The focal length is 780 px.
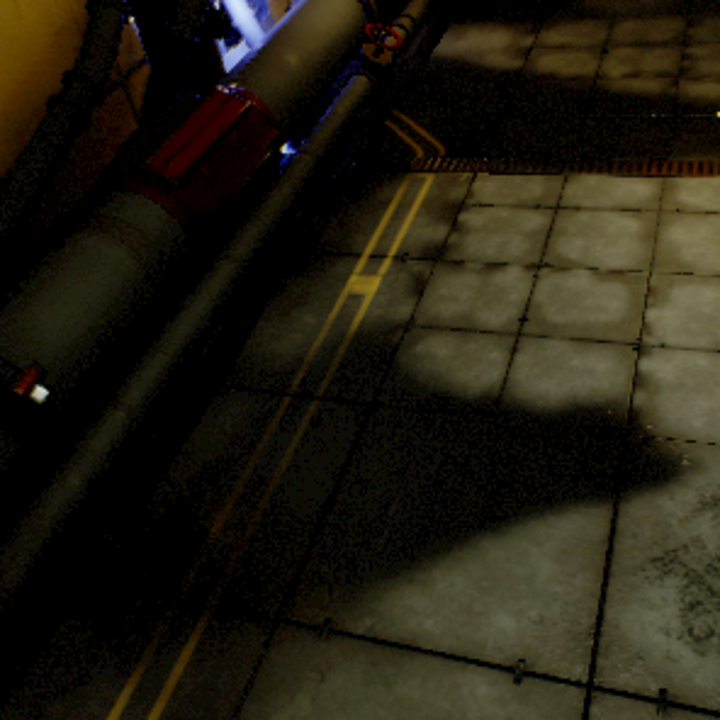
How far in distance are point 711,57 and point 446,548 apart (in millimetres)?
5950

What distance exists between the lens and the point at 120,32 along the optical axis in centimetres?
647

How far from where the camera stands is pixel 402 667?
11.3 ft

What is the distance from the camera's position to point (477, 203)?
625 cm

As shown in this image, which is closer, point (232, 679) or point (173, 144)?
point (232, 679)

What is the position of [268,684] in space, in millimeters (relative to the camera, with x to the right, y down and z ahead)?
(-412, 1506, 3517)

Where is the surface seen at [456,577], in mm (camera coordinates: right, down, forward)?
(483, 1083, 3747)

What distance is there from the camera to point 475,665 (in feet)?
11.1

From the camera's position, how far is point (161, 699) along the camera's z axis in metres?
3.57

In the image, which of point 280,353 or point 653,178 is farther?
point 653,178

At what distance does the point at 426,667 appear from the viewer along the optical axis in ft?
11.2

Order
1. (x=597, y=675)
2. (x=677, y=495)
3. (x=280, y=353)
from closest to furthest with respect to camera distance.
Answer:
(x=597, y=675), (x=677, y=495), (x=280, y=353)

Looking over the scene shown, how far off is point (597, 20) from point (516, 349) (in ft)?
17.4

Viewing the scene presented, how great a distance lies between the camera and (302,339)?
17.6ft

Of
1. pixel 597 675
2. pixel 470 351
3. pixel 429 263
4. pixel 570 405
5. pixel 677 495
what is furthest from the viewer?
pixel 429 263

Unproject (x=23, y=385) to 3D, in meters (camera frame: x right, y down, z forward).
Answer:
(-1.75, 0.15, 4.19)

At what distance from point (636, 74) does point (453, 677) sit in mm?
6179

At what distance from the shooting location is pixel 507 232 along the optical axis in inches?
231

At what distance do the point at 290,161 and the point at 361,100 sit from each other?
4.29 ft

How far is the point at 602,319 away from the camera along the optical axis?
16.3 ft

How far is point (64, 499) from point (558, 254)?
3614 millimetres

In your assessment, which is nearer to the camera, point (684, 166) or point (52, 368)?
point (52, 368)

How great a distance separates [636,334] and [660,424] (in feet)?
2.53
